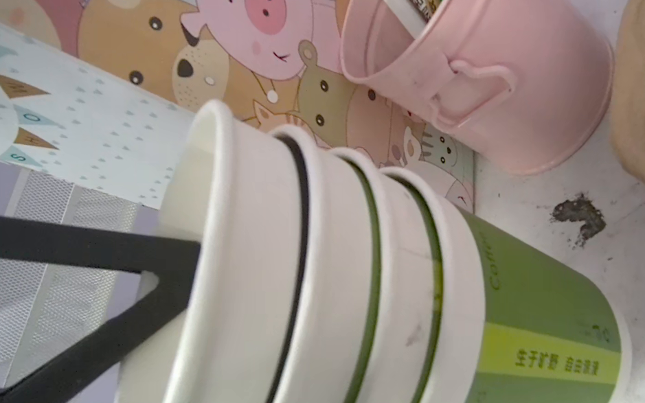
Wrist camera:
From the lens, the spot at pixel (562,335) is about 14 cm away.
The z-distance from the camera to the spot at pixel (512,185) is 26 cm.
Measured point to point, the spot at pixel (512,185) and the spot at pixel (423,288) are 18 cm apart.
